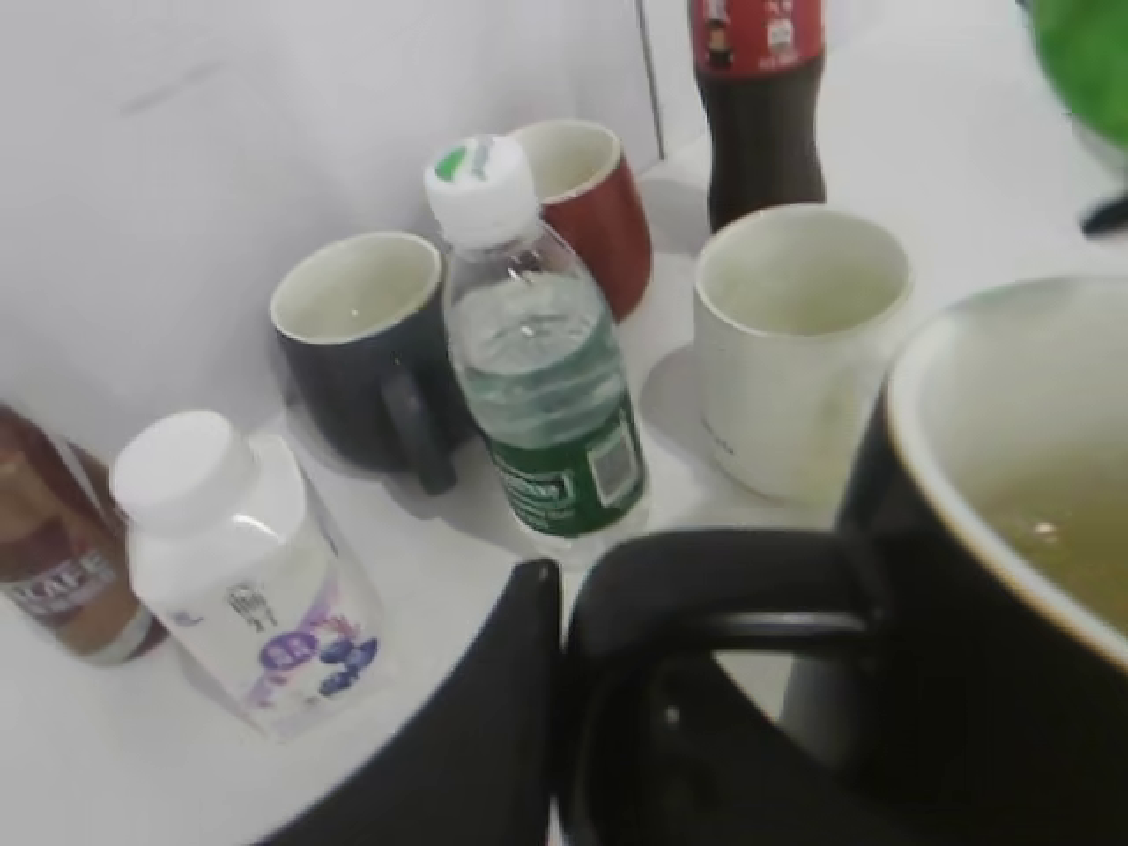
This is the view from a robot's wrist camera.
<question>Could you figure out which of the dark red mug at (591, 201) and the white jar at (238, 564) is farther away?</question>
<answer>dark red mug</answer>
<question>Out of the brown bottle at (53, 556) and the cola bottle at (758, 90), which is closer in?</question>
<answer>brown bottle</answer>
